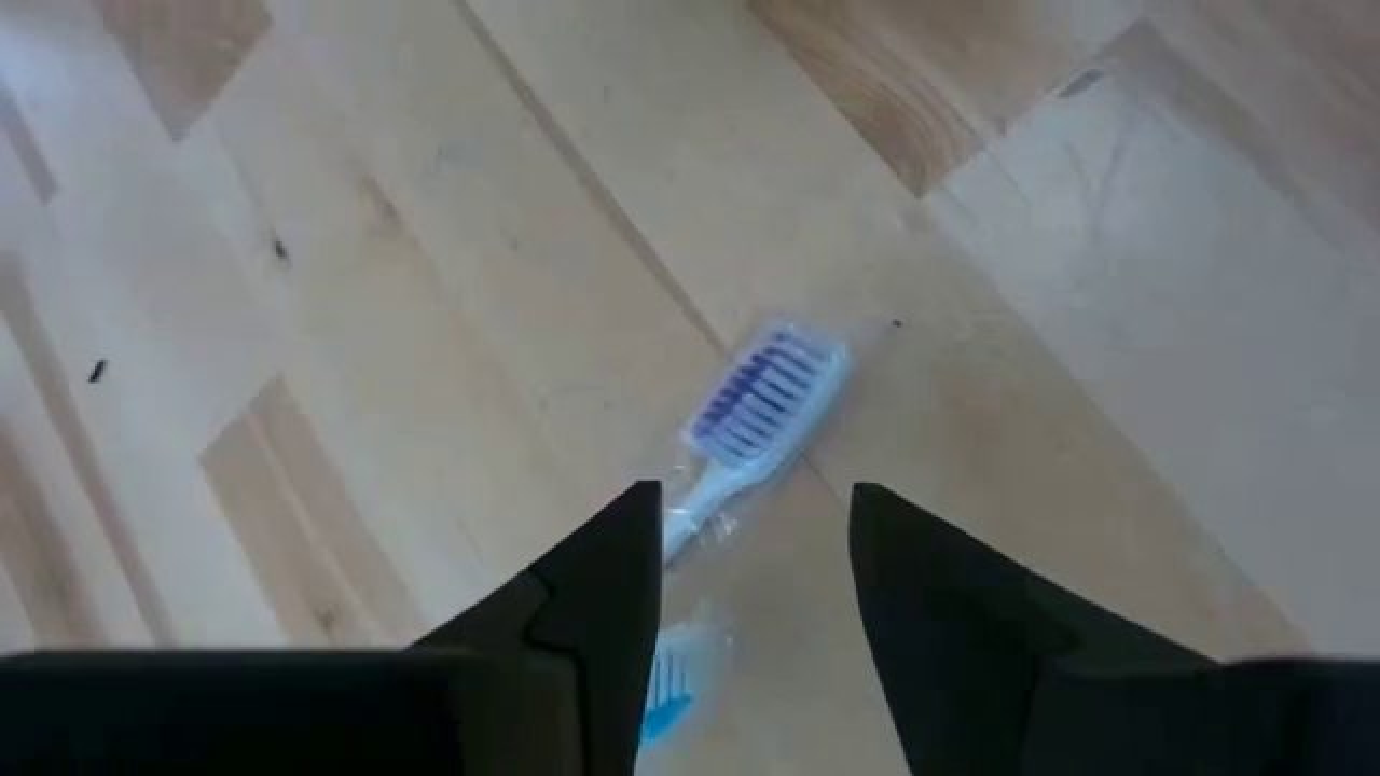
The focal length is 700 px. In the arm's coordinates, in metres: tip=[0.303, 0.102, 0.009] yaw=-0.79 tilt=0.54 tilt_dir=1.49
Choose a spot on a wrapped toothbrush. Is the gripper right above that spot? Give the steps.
Wrapped toothbrush: pixel (744, 417)
Spot straight below the gripper: (789, 494)
Offset right in the picture ≈ -0.007 m
Offset up in the picture ≈ 0.014 m
Picture right, in the arm's axes = (cos(yaw), sin(yaw)) = (cos(-0.79), sin(-0.79)) = (0.704, -0.710)
Picture up, in the arm's axes = (-sin(yaw), cos(yaw)) = (0.710, 0.704)
Move = offset right × picture right + offset up × picture up = -0.007 × (0.704, -0.710) + 0.014 × (0.710, 0.704) = (0.005, 0.015) m
Target = tip + move = (0.303, 0.102) + (0.005, 0.015) = (0.308, 0.117) m
Length of the move = √(0.005² + 0.015²) = 0.016 m
Lined up (within 0.02 m)? 0.016 < 0.02, so yes
